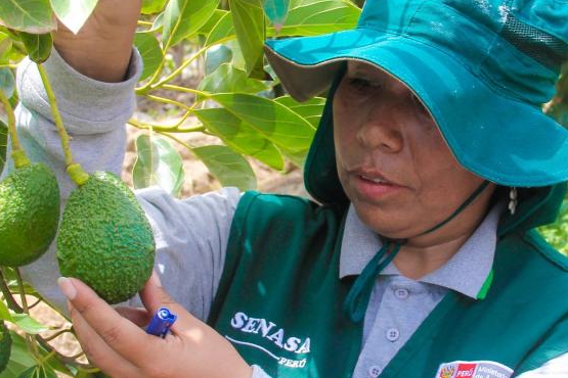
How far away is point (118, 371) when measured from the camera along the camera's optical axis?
1.02m

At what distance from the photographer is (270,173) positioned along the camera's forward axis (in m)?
4.57

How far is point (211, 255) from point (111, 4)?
479 mm

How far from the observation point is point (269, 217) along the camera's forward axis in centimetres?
146

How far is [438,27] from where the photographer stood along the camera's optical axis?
49.7 inches

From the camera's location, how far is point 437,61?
1.23 m

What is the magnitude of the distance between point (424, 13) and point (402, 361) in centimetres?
43

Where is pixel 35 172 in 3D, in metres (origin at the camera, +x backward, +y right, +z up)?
(-0.99, -0.24, 0.02)

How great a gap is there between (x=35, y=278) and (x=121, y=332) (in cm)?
33

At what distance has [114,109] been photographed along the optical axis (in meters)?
1.20

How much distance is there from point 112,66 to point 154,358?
34 cm

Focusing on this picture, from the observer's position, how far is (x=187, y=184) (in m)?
3.90

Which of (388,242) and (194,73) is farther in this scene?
(194,73)

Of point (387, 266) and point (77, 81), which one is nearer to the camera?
point (77, 81)

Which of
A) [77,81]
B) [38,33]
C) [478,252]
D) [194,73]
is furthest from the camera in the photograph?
[194,73]

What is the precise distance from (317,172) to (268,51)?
20cm

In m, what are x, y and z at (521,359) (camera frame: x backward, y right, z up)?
(-1.25, 0.29, -0.21)

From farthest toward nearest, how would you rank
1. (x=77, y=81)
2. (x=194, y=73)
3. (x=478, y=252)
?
1. (x=194, y=73)
2. (x=478, y=252)
3. (x=77, y=81)

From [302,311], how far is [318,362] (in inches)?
3.5

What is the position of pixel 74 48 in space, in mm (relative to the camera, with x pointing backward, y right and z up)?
(-1120, -230, 154)

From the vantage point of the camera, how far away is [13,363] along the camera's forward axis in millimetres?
1371

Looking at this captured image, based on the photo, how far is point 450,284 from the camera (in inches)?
52.1
